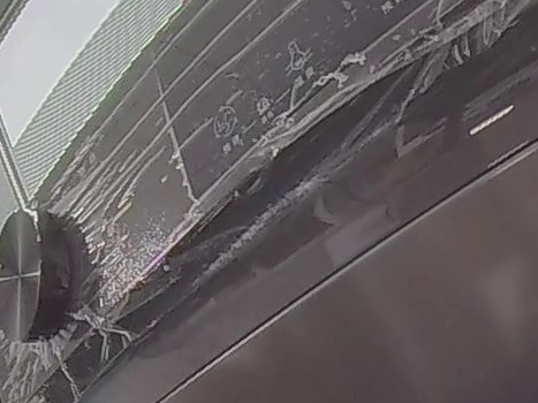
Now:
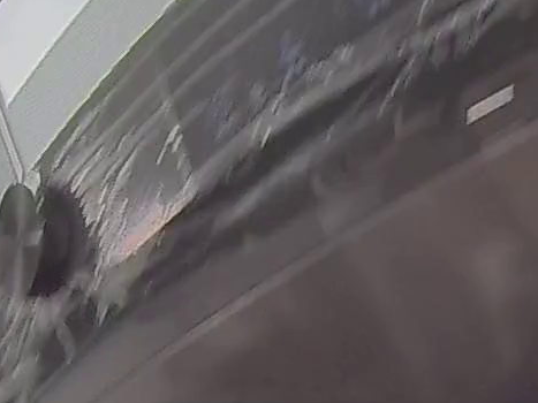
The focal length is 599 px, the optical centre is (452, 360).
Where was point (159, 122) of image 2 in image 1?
[161, 145]
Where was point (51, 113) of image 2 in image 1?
[54, 149]
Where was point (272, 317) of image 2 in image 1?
[286, 346]
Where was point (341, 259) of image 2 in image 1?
[359, 281]
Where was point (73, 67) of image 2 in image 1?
[76, 105]
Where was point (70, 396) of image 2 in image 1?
out of view
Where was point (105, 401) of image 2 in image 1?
out of view
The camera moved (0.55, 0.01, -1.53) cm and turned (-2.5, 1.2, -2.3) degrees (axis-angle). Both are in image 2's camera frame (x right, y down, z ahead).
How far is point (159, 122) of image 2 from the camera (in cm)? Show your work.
In image 1: (161, 145)
Lens distortion: too large to triangulate
Depth: about 20.3 cm
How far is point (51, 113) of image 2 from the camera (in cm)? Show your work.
In image 1: (54, 149)
Lens distortion: too large to triangulate
Depth: about 123.9 cm
